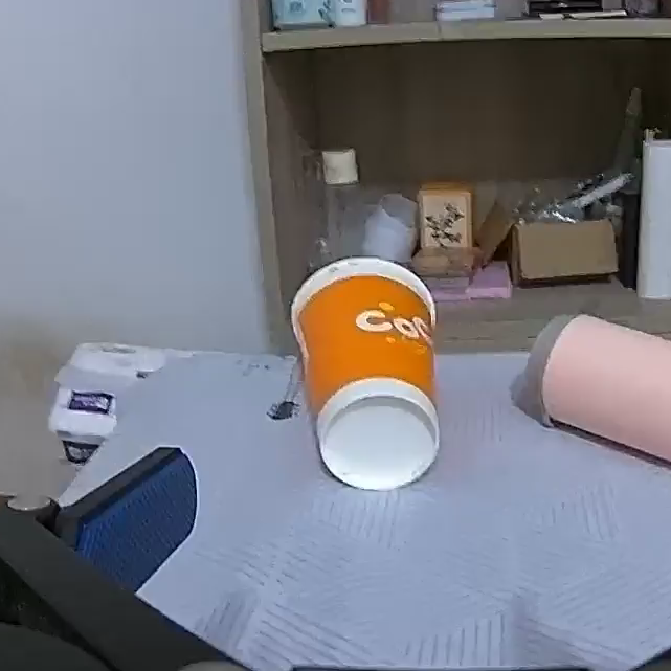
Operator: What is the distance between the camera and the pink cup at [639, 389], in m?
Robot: 0.398 m
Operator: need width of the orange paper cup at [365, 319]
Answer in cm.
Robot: 7.0 cm
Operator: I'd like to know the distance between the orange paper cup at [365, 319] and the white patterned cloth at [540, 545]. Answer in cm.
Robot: 15.9 cm
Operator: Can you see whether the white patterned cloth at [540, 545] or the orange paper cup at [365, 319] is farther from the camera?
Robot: the orange paper cup
